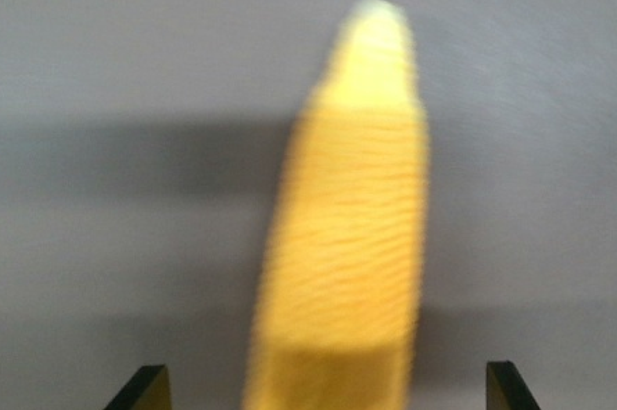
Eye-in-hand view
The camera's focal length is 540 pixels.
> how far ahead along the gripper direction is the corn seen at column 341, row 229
~0.9cm
